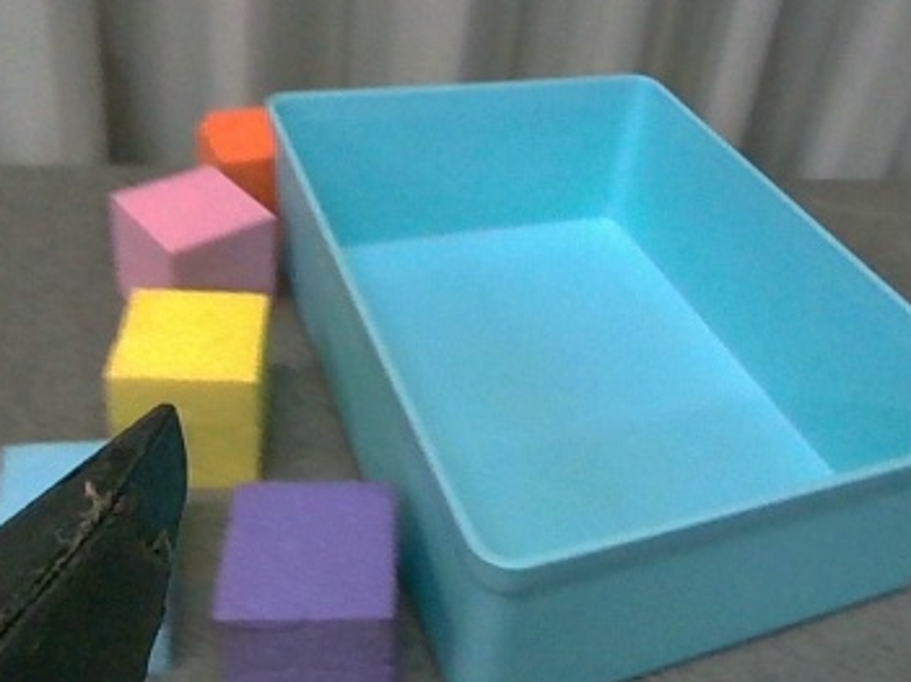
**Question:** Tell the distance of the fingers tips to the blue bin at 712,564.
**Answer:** About 268 mm

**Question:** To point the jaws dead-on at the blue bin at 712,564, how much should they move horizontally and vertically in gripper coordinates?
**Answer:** 61 mm to the right, then 206 mm down

